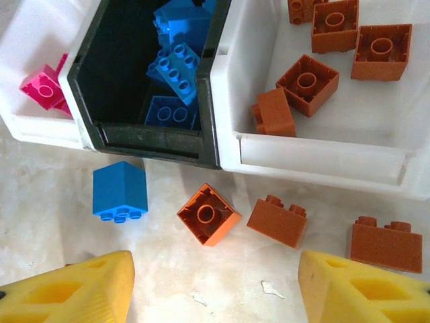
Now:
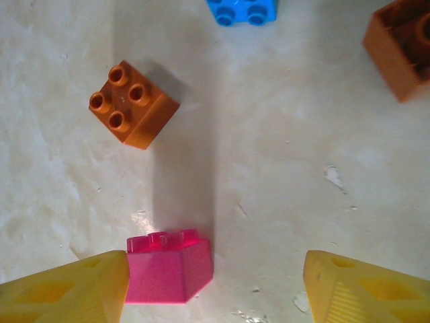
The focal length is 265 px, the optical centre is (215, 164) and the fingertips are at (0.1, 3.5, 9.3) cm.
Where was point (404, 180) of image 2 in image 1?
[231, 288]
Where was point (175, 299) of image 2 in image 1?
out of view
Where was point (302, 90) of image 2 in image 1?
[169, 249]
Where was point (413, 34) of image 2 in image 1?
[197, 219]
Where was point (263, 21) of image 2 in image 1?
[141, 214]
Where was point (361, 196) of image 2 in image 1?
[213, 305]
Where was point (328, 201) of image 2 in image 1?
[199, 314]
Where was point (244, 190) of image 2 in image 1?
out of view
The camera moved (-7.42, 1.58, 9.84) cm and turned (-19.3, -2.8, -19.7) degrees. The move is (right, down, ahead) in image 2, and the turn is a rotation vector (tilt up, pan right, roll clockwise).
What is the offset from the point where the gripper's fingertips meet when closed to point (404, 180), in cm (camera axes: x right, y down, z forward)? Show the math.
Same point in image 1: (231, 288)
Lens distortion: small
With the camera's turn undone = (231, 288) rotated by (19.3, 2.8, 19.7) degrees = (217, 193)
Parallax in x = 217 - 404 = -187 px
Pixels from centre = 217 - 215 = 2 px
Depth = (focal length * move right - pixels from centre * move ahead) / parallax = (265 * (-7.42) - 2 * 9.84) / (-187) = (-1966.3 - 19.68) / (-187) = -1985.98 / (-187) = 10.6 cm
Right of the camera: about 7.7 cm
Down from the camera: about 0.7 cm
Offset = (right, down, depth) - fingertips = (7.7, 0.7, 10.6) - (0.1, 3.5, 9.3) = (7.6, -2.8, 1.3) cm
Is that point where the fingertips would close? no
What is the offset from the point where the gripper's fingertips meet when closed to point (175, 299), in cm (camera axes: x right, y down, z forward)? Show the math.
Same point in image 1: out of view, so can't triangulate
Depth: about 9.6 cm
Right of the camera = (x - centre x) * depth / focal length = (175 - 215) * 9.6 / 265 = -1.4 cm
Down from the camera = (y - centre y) * depth / focal length = (299 - 164) * 9.6 / 265 = 4.9 cm
Offset = (right, down, depth) - fingertips = (-1.4, 4.9, 9.6) - (0.1, 3.5, 9.3) = (-1.5, 1.4, 0.3) cm
Is that point where the fingertips would close? maybe
